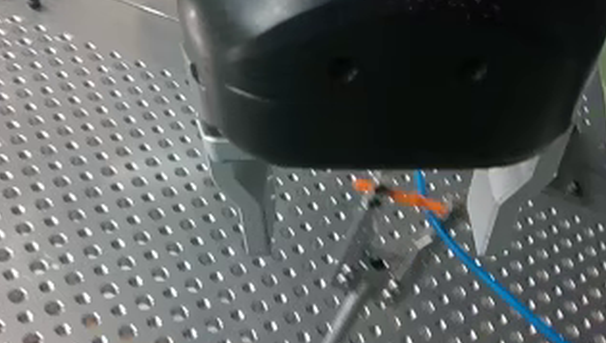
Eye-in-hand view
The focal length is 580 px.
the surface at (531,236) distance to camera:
42.7 cm
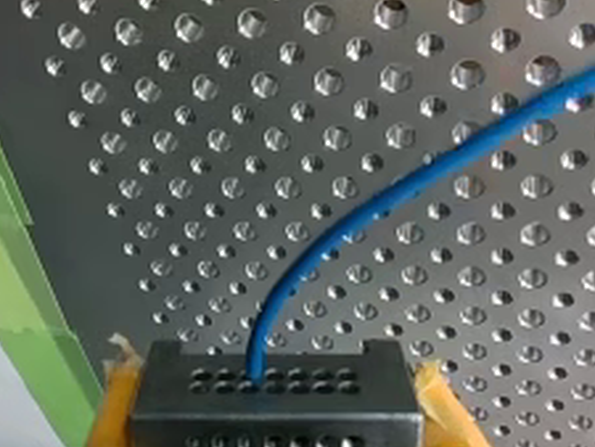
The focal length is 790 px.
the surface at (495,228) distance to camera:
26.9 cm
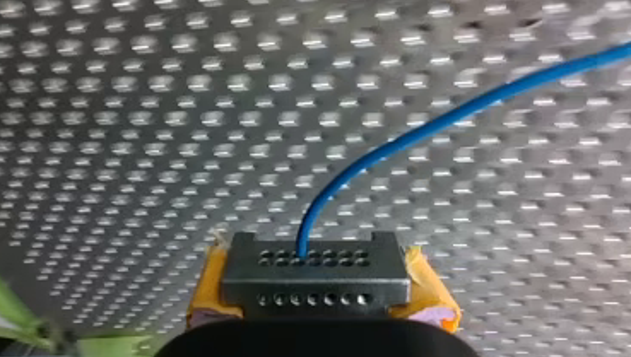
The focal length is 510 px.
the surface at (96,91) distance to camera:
25.7 cm
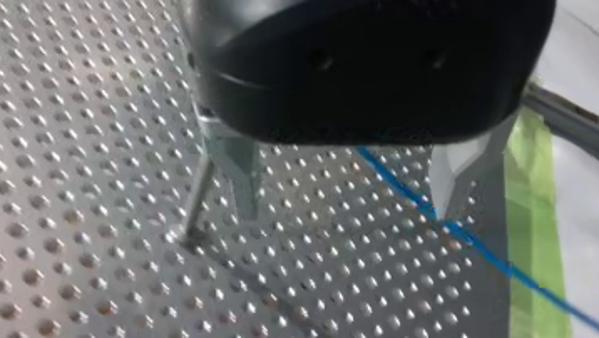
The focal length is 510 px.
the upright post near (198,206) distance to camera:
28.3 cm
